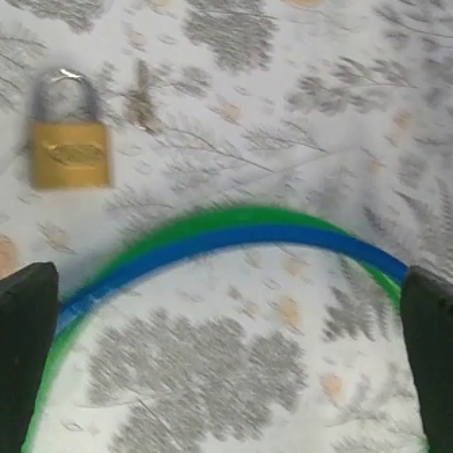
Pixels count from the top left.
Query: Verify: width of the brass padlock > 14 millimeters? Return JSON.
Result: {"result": true}
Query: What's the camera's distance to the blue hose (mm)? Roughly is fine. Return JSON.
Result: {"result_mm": 310}
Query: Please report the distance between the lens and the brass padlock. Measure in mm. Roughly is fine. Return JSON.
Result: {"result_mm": 275}
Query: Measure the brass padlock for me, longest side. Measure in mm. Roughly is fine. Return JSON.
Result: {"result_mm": 57}
